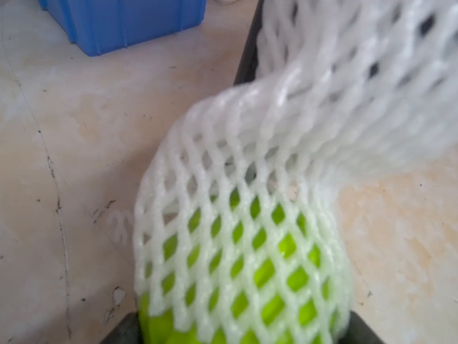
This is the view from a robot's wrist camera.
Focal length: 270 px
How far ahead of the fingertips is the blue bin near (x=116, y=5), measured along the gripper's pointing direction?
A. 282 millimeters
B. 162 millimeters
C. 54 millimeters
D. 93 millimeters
B. 162 millimeters
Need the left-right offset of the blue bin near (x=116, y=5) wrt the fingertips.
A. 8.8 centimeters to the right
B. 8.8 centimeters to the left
B. 8.8 centimeters to the left
